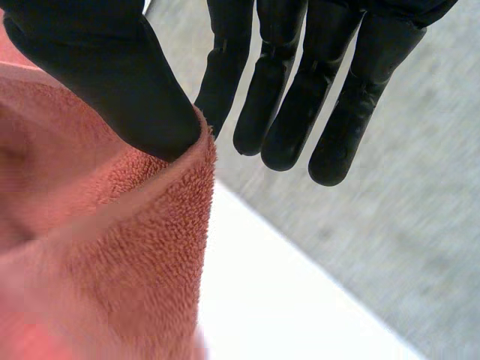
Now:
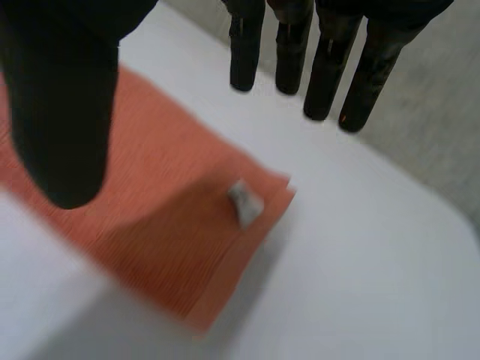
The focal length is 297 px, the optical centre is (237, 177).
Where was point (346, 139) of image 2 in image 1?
[366, 318]
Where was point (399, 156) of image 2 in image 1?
[427, 346]
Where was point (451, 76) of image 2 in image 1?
[473, 268]
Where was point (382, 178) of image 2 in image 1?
out of view
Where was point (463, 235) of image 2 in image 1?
out of view
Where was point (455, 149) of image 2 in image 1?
out of view
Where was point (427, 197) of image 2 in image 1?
out of view
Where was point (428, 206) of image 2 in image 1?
out of view
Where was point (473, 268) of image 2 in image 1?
out of view
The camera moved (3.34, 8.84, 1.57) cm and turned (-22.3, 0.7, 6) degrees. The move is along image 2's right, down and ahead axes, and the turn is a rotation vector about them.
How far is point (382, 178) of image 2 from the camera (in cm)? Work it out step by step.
Match in image 1: out of view, so can't triangulate
Depth ≈ 54.2 cm
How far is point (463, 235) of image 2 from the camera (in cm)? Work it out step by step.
Match in image 1: out of view, so can't triangulate
Depth ≈ 52.2 cm
